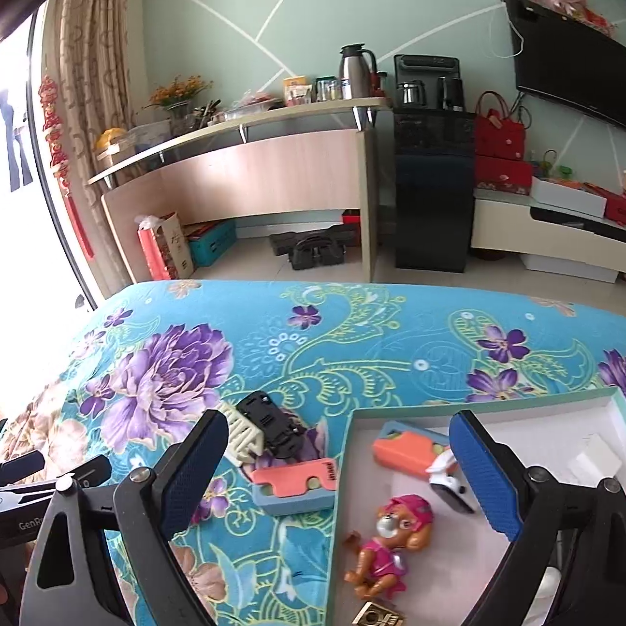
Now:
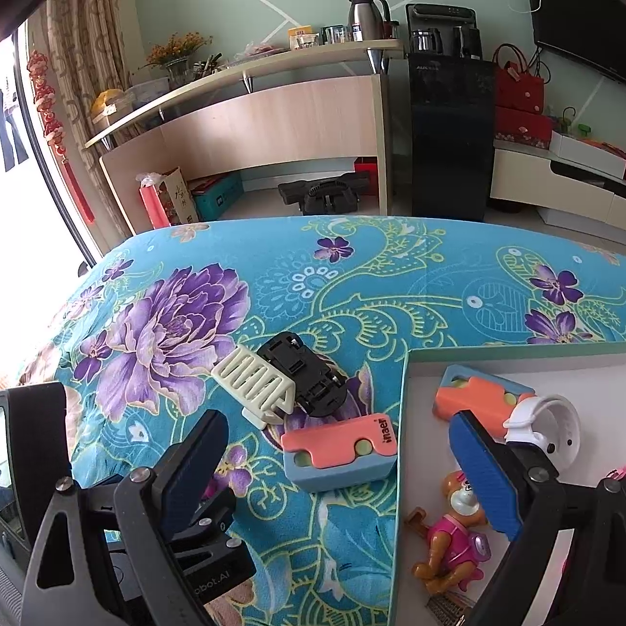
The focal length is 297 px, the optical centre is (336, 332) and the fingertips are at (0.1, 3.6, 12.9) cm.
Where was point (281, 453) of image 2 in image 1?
[252, 485]
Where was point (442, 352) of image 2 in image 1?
[382, 411]
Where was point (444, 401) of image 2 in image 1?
[380, 450]
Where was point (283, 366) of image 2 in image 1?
[255, 418]
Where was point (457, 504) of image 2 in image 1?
[380, 529]
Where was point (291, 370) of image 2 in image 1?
[262, 421]
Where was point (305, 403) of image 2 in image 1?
[271, 448]
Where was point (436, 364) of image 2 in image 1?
[377, 420]
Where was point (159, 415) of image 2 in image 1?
[156, 451]
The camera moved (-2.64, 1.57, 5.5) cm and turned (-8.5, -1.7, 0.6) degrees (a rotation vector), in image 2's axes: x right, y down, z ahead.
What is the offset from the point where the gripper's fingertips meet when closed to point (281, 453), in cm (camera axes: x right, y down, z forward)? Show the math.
Same point in image 1: (252, 485)
Lens distortion: too large to triangulate
Estimated depth ≈ 18.6 cm
Right of the camera ≈ -3.7 cm
Down from the camera ≈ 8.2 cm
Offset = (right, down, depth) - fingertips = (-3.7, 8.2, 18.6) - (0.1, 3.6, 12.9) = (-3.8, 4.6, 5.7) cm
Between the fingers? no
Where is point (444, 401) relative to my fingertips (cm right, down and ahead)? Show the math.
Same point in image 1: (380, 450)
Lens distortion: too large to triangulate
Estimated depth ≈ 17.4 cm
Right of the camera ≈ 6.8 cm
Down from the camera ≈ 4.4 cm
Offset = (right, down, depth) - fingertips = (6.8, 4.4, 17.4) - (0.1, 3.6, 12.9) = (6.7, 0.8, 4.5) cm
Between the fingers? no
